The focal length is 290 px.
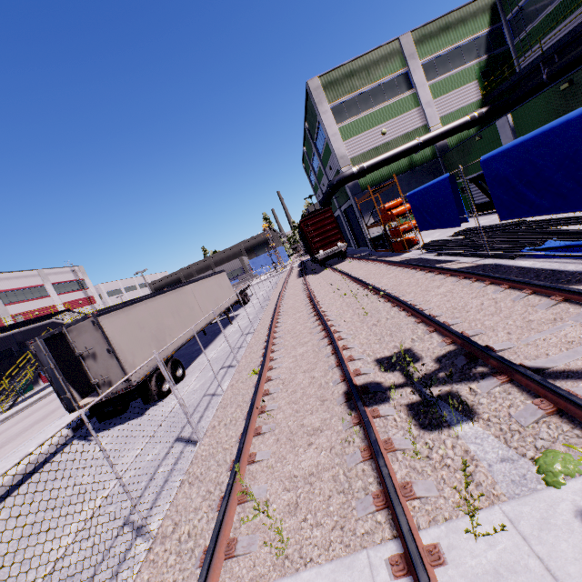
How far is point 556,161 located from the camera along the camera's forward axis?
246 inches

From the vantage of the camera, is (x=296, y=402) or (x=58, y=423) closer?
(x=296, y=402)

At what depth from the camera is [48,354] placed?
9.27m

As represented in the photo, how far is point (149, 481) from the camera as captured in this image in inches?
221

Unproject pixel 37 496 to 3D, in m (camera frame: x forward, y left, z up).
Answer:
(7.79, 6.78, -5.49)

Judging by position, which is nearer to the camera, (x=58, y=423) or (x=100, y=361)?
(x=100, y=361)

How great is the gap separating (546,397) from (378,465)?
2.15 metres

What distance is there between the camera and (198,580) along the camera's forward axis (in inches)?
114

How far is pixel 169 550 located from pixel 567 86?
21.1 meters

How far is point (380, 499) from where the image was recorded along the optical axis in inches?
121

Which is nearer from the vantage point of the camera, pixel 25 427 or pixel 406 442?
pixel 406 442

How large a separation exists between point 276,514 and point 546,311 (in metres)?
5.58

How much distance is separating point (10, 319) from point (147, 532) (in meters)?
45.5

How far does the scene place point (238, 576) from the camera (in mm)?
2998

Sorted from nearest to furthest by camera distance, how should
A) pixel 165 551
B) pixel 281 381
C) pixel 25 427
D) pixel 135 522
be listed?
pixel 165 551 < pixel 135 522 < pixel 281 381 < pixel 25 427

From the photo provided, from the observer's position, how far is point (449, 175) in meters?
10.4

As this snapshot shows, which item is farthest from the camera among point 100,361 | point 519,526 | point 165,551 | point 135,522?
point 100,361

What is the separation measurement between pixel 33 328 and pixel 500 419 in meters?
50.5

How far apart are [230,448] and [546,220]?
530 inches

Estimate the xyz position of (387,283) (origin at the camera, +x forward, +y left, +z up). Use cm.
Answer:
(1182, -393, 31)

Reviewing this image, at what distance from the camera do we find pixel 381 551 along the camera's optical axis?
8.66ft

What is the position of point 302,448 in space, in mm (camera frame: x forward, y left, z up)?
(4449, -174, -2412)

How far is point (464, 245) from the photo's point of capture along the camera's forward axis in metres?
12.2
